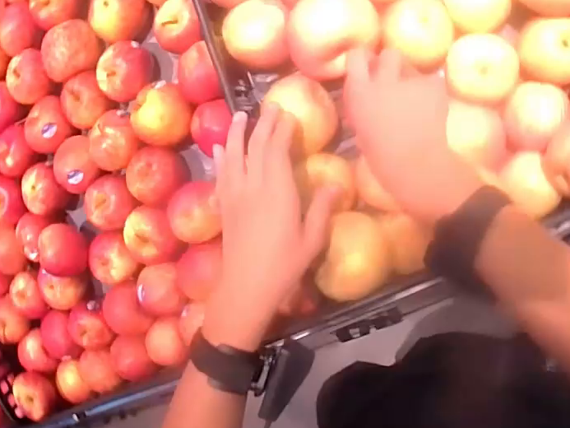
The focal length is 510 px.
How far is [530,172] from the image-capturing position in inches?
17.33

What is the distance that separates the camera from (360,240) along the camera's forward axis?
1.506 ft

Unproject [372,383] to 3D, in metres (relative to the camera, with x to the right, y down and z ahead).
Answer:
(0.100, 0.207, 0.592)

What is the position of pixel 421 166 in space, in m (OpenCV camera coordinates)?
(0.094, -0.033, 0.343)

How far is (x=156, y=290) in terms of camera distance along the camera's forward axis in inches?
22.44

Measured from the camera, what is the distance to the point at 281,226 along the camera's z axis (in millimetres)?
395

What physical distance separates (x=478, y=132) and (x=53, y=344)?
0.590 metres

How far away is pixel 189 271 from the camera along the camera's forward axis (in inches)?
22.28

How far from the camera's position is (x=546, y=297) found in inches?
10.63

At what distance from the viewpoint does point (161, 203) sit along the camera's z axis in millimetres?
540

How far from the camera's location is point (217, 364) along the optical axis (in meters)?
0.378

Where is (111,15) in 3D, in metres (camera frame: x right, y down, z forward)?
(-0.208, -0.211, 0.515)

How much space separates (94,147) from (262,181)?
0.249m

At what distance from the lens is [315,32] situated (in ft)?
1.458
